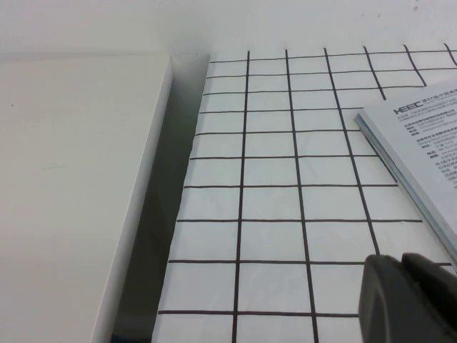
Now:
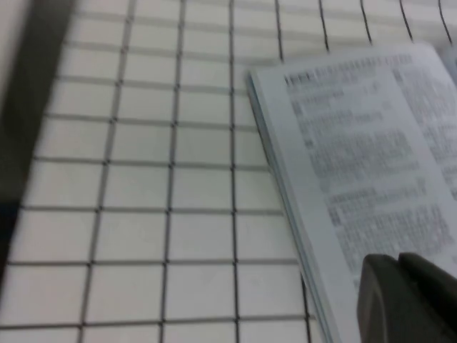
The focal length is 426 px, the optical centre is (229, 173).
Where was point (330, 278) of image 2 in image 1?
out of view
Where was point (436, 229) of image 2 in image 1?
out of view
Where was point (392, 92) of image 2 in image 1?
out of view
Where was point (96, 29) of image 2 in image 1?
[222, 103]
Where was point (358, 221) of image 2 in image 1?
out of view
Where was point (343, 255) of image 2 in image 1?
out of view
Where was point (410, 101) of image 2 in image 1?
out of view
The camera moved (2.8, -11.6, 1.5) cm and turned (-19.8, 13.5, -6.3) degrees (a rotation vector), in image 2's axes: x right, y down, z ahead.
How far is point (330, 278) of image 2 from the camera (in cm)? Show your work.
In image 1: out of view, so can't triangulate
Depth by eye ~ 32.7 cm
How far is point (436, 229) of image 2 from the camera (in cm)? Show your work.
In image 1: out of view, so can't triangulate
Depth by eye ~ 36.3 cm
